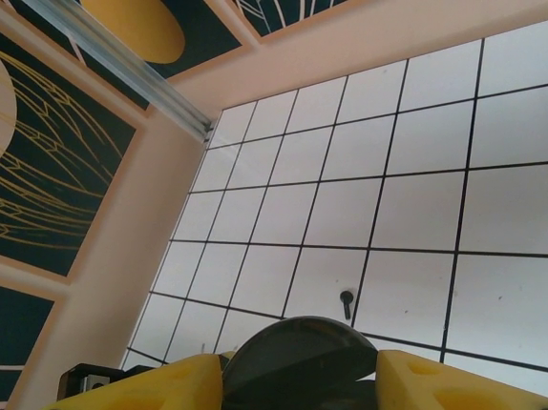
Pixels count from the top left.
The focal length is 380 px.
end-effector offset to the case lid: 0.000 m right, 0.004 m up, 0.001 m forward
